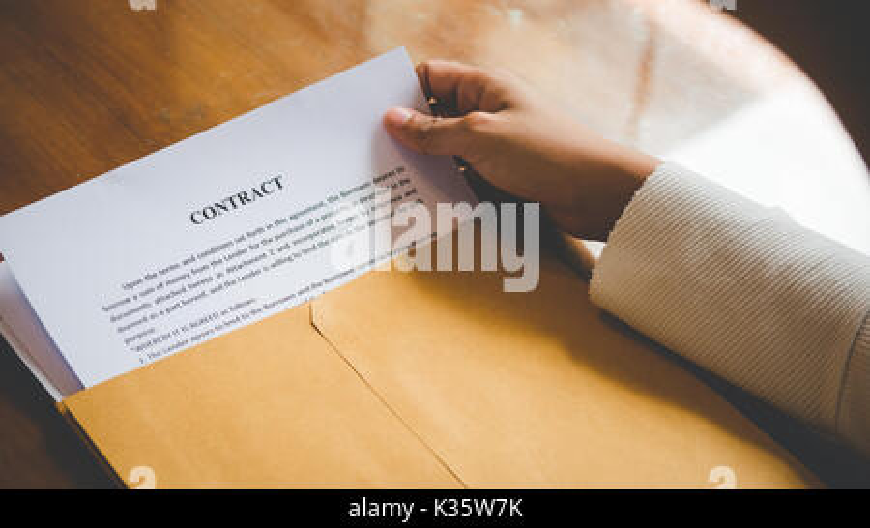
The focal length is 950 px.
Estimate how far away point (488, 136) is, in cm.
48.2
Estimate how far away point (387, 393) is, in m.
0.427
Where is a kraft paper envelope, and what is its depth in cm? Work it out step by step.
Location: (426, 395)
Endpoints: (66, 401), (814, 482)
Span in the image = sqrt((814 - 66)^2 + (482 - 401)^2) = 752 px
Real span: about 34.0 cm
Distance = focal length * real span / span in the image = 950 * 34.0 / 752 = 43.0 cm
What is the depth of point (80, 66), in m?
0.533
